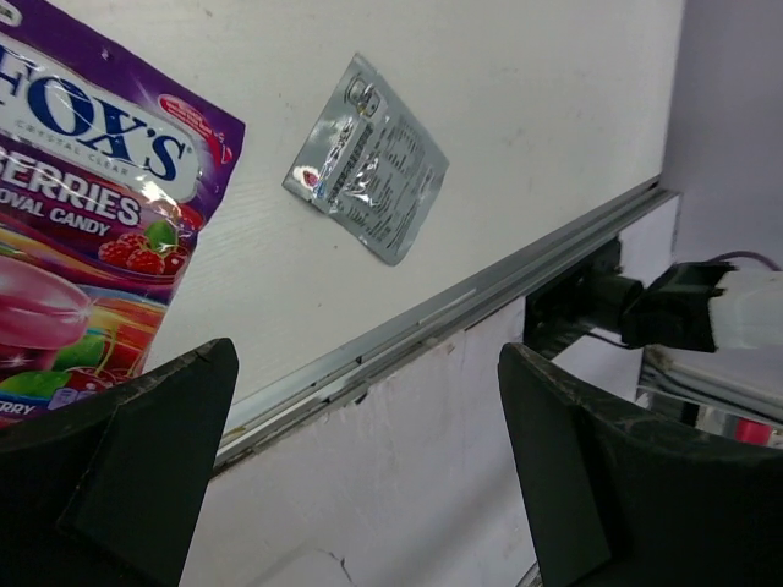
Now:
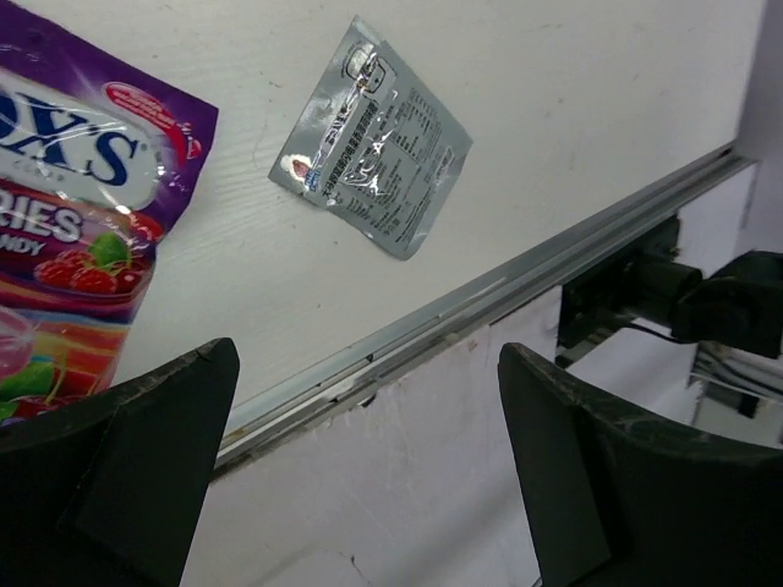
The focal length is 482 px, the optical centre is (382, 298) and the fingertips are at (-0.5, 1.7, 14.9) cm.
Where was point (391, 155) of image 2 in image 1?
[384, 170]
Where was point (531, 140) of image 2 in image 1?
[497, 164]
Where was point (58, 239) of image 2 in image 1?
[121, 222]
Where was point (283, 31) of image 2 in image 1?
[298, 61]
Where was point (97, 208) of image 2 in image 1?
[152, 198]
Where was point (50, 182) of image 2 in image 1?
[116, 174]
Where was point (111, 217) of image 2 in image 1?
[163, 207]
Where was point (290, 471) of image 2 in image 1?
[289, 467]
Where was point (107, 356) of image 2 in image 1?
[150, 333]
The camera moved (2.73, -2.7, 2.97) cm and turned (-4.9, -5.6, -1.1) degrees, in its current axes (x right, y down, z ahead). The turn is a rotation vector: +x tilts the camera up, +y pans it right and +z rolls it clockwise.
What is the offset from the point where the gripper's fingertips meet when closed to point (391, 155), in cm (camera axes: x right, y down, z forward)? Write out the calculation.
In image 1: (384, 170)
Lens distortion: small
Without the rotation = (384, 170) rotated by (4.9, 5.6, 1.1) degrees = (435, 124)
Parallax in x = 435 - 391 = 44 px
Pixels from centre = 435 - 382 = 53 px
Depth = (focal length * move right - pixels from centre * move ahead) / parallax = (482 * 2.73 - 53 * 2.97) / 44 = (1315.86 - 157.41) / 44 = 1158.45 / 44 = 26.3 cm
Right of the camera = (x - centre x) * depth / focal length = (391 - 382) * 26.3 / 482 = 0.5 cm
Down from the camera = (y - centre y) * depth / focal length = (155 - 298) * 26.3 / 482 = -7.8 cm
Offset = (right, down, depth) - fingertips = (0.5, -7.8, 26.3) - (-0.5, 1.7, 14.9) = (1.0, -9.5, 11.4) cm
If I closed now, would that point be between the fingertips? no
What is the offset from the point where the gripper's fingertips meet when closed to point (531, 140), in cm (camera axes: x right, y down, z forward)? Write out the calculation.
In image 1: (497, 164)
Lens distortion: small
Without the rotation = (497, 164) rotated by (4.9, 5.6, 1.1) degrees = (555, 116)
Parallax in x = 555 - 531 = 24 px
Pixels from centre = 555 - 382 = 173 px
Depth = (focal length * move right - pixels from centre * move ahead) / parallax = (482 * 2.73 - 173 * 2.97) / 24 = (1315.86 - 513.81) / 24 = 802.05 / 24 = 33.4 cm
Right of the camera = (x - centre x) * depth / focal length = (531 - 382) * 33.4 / 482 = 10.3 cm
Down from the camera = (y - centre y) * depth / focal length = (140 - 298) * 33.4 / 482 = -10.9 cm
Offset = (right, down, depth) - fingertips = (10.3, -10.9, 33.4) - (-0.5, 1.7, 14.9) = (10.8, -12.6, 18.5) cm
If I closed now, would that point be between the fingertips? no
